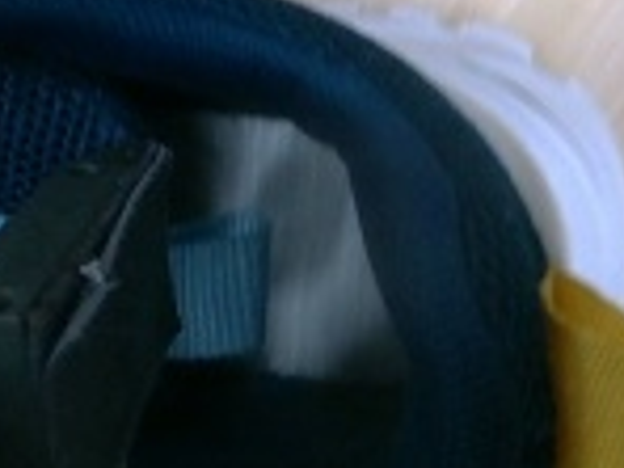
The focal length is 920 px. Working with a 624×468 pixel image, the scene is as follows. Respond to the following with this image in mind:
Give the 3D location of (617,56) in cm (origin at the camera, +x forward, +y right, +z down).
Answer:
(17.5, 6.0, -3.5)

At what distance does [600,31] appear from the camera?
174mm

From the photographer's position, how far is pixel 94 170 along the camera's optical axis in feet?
0.310

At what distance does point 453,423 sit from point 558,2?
9.3cm

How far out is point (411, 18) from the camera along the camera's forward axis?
173 millimetres

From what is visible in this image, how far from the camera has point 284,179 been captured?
144 millimetres

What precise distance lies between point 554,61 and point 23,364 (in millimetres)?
133

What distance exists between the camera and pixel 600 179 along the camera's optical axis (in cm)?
17.7

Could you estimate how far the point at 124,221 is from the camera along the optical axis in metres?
0.087

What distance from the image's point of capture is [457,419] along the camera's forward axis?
117mm

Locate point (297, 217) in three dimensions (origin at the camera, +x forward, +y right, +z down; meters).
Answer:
(0.145, -0.002, -0.003)

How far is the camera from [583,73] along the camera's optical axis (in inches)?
6.90
